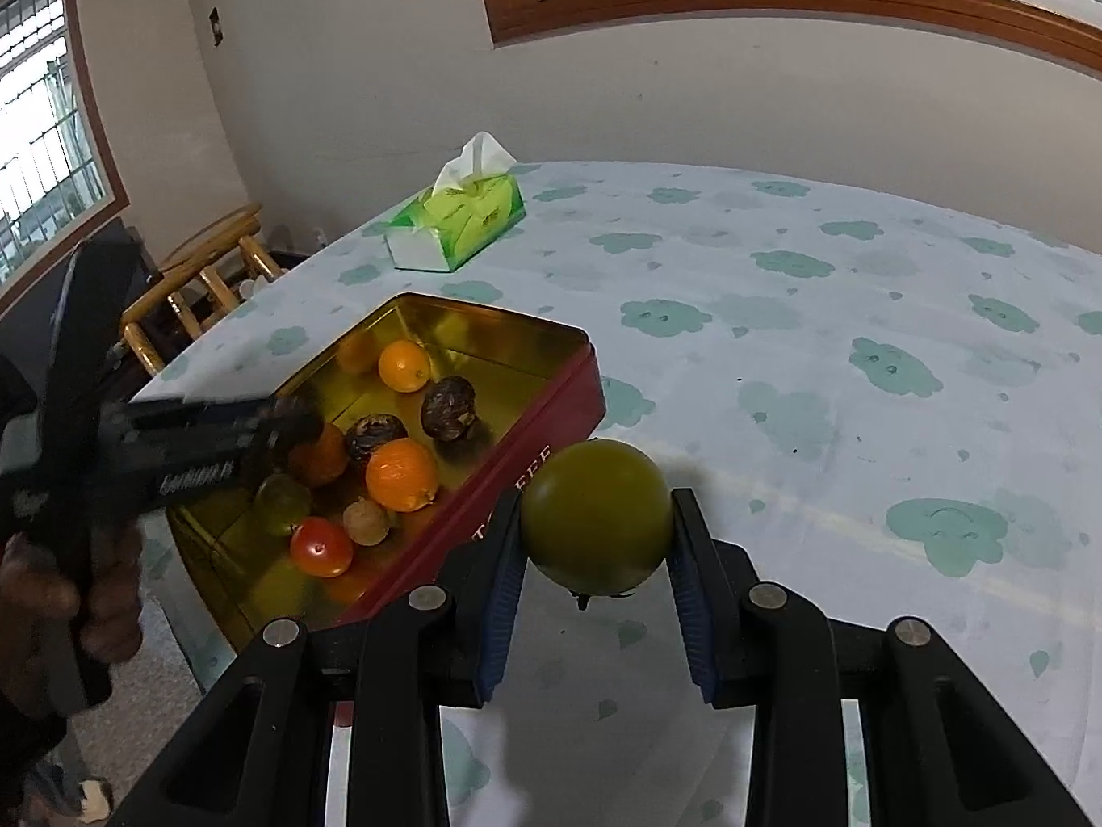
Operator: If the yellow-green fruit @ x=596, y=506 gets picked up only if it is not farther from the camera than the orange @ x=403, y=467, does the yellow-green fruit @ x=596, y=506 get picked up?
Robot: yes
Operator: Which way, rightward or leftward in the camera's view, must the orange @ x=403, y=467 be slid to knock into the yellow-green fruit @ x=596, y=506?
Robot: rightward
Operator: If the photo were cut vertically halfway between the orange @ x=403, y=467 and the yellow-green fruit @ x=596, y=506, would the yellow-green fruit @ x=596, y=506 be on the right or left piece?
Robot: right
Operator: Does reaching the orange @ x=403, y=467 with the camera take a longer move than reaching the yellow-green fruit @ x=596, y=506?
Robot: yes
